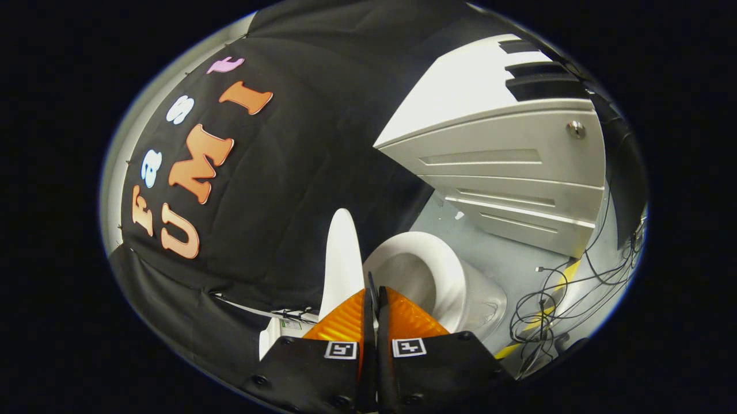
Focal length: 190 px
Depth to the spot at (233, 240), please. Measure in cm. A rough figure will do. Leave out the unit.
86
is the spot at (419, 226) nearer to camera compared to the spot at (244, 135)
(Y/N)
N
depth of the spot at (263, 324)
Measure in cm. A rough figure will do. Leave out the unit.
92
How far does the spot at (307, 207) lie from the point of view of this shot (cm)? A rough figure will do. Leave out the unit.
98
